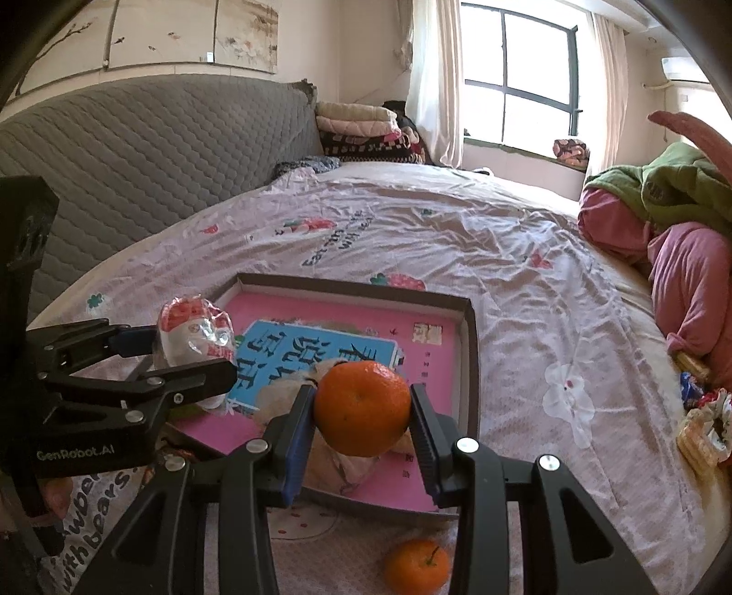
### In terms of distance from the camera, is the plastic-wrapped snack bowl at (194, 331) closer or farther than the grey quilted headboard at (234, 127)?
closer

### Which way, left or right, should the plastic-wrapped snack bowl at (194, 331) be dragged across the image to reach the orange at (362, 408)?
right

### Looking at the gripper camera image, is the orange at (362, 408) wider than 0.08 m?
nope

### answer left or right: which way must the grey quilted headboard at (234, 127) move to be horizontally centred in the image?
right

